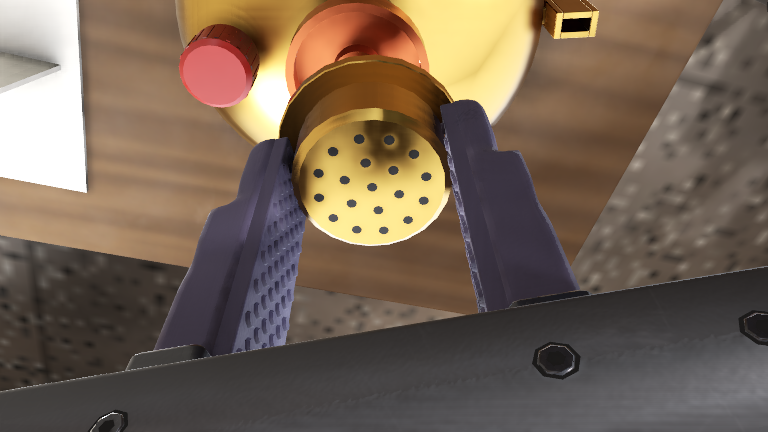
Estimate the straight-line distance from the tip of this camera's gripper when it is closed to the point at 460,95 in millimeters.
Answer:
114

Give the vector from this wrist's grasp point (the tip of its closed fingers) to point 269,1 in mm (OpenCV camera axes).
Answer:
(-42, -69, 74)

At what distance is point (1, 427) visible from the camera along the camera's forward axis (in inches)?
2.68

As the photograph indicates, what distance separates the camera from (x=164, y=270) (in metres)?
1.477

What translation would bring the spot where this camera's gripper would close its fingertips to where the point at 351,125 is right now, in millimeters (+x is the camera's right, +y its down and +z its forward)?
(-4, -4, -22)

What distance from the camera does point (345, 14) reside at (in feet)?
0.681

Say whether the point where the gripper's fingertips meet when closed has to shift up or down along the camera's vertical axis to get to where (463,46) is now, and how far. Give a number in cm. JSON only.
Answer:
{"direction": "up", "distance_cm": 5.5}

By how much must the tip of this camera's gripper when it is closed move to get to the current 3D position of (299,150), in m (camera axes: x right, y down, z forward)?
(-0.017, 0.001, -0.017)

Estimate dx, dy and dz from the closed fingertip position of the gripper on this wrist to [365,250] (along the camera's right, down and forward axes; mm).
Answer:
(-10, 41, 252)

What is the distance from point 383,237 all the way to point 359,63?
0.146 ft

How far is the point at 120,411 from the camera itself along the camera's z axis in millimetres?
66

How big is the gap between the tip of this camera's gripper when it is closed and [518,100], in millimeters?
212

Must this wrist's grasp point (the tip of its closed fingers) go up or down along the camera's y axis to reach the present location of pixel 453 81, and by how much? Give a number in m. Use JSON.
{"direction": "up", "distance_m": 0.042}

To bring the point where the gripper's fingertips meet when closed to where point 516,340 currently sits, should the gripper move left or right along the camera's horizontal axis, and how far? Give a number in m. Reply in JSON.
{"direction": "right", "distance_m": 0.018}

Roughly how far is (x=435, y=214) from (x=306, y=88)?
0.046 m

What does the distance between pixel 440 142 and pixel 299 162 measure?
0.034 metres

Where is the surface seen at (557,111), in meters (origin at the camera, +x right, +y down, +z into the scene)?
(0.105, -0.063, 0.344)

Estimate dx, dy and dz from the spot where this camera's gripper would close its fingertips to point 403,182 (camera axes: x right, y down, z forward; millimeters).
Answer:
(8, 9, -13)

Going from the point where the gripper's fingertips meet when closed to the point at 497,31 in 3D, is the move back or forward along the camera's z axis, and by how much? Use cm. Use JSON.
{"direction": "forward", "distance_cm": 8.9}

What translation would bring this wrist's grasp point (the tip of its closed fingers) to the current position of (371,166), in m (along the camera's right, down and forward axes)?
(0.000, 0.005, -0.016)
